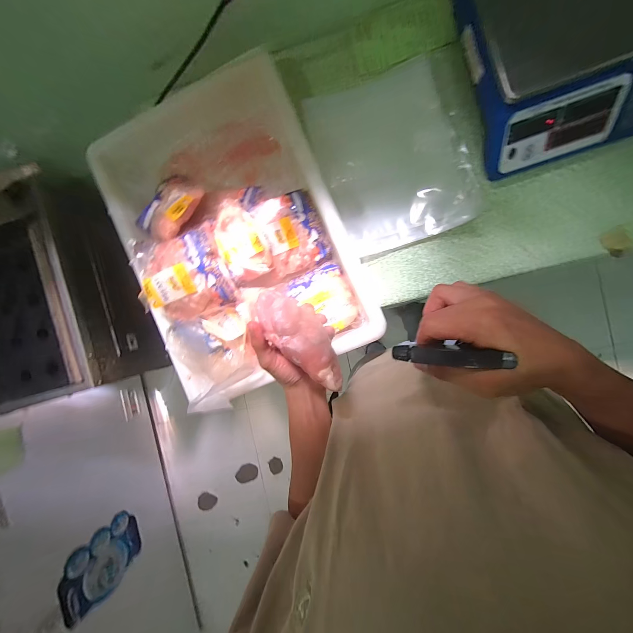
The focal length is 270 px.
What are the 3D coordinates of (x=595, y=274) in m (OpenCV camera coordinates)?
(1.236, -0.186, 1.181)

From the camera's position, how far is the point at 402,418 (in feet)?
1.056

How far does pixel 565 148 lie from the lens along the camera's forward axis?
47.7 cm

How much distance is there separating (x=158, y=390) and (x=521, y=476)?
1668 millimetres

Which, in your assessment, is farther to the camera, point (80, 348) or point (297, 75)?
point (80, 348)

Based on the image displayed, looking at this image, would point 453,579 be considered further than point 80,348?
No

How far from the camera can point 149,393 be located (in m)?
1.489

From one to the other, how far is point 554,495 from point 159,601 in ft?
5.836

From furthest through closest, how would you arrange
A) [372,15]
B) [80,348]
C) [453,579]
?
1. [80,348]
2. [372,15]
3. [453,579]

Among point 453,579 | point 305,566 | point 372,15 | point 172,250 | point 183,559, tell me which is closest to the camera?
point 453,579

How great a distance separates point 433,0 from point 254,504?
1.961 meters

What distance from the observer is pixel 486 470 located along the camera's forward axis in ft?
0.717

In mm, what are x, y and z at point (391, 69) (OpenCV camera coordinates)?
(150, -494, 534)

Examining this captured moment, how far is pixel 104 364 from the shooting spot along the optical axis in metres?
0.652

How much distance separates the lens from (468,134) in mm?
519

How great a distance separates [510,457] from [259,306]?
291 millimetres

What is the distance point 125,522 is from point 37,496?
1.359 feet

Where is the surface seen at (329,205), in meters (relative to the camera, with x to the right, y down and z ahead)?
(0.024, -0.202, 0.486)

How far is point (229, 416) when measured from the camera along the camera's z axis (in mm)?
1439

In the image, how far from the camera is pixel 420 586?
0.160m

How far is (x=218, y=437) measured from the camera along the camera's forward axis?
1444mm

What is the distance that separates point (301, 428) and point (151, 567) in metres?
1.541
